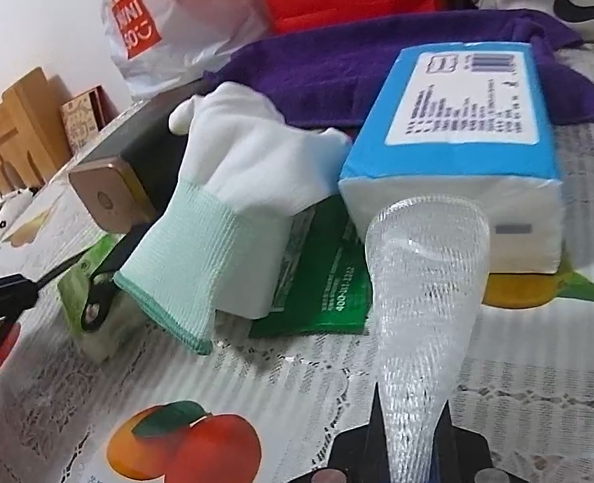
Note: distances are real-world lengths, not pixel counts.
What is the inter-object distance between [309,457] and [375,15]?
1.630 ft

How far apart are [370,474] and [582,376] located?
10.2 centimetres

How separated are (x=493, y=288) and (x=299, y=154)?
0.330ft

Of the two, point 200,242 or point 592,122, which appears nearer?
point 200,242

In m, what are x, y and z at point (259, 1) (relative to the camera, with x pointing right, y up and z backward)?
(-0.075, 0.352, -0.570)

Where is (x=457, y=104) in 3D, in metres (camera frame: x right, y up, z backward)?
(0.072, 0.066, -0.185)

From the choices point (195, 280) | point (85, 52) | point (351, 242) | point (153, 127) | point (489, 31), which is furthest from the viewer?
point (85, 52)

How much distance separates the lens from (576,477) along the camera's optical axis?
0.10 m

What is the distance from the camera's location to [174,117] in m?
0.22

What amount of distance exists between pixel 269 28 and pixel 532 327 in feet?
1.86

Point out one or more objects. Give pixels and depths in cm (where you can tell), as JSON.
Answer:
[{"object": "white foam net sleeve", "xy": [425, 285]}, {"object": "blue tissue pack", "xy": [463, 123], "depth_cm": 17.1}]

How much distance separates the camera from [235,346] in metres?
0.20

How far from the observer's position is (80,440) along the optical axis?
18.9 cm

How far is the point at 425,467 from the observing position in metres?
0.08

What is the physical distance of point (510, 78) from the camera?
0.19m

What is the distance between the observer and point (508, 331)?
15.3 centimetres

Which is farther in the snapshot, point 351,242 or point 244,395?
point 351,242

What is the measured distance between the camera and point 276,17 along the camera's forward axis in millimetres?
547
